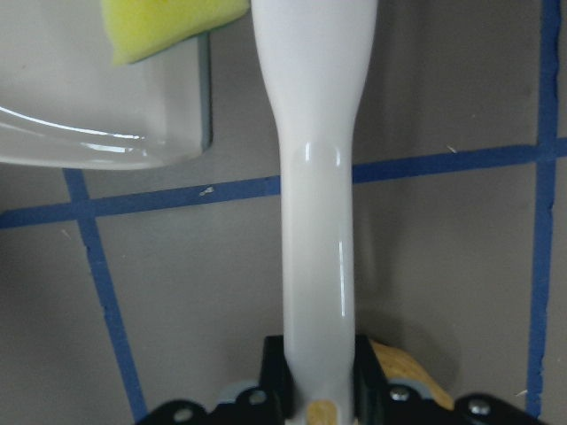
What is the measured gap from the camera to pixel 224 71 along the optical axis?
195 mm

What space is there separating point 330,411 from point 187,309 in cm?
11.9

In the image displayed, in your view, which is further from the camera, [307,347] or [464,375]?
[464,375]

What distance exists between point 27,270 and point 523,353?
0.284 meters

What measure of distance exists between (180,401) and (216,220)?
0.388 feet

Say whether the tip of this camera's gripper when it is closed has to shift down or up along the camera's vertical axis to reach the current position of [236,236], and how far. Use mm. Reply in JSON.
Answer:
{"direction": "up", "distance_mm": 46}

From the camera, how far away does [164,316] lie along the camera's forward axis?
0.233m

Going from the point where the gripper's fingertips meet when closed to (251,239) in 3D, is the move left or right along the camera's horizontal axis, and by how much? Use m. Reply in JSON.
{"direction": "left", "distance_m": 0.030}

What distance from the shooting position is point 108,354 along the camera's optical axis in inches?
9.46

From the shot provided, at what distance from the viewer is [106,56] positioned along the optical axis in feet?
0.624

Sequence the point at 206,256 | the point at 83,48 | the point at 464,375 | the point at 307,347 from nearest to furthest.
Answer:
the point at 307,347 → the point at 83,48 → the point at 206,256 → the point at 464,375

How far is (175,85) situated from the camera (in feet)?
0.634

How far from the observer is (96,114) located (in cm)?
19.8

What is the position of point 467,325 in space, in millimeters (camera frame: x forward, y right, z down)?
(233, 103, 63)

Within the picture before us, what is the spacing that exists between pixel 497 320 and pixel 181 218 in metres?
0.185

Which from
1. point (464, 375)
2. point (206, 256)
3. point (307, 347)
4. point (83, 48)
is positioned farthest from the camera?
point (464, 375)

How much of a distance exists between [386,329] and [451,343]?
39mm

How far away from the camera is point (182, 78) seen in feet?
0.632

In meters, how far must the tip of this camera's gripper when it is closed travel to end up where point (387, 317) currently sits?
0.085

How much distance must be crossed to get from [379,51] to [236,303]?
5.89 inches

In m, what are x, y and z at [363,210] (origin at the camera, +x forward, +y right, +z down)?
(0.214, 0.041, -0.002)

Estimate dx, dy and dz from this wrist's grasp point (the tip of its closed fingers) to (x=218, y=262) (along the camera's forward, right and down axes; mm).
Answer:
(63, -48, -31)

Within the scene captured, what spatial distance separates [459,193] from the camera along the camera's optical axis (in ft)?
0.692

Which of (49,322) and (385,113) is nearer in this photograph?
(385,113)

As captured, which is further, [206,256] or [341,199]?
[206,256]

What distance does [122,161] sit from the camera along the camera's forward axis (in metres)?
0.195

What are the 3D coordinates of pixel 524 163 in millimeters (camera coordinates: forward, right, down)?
(206, 121, -25)
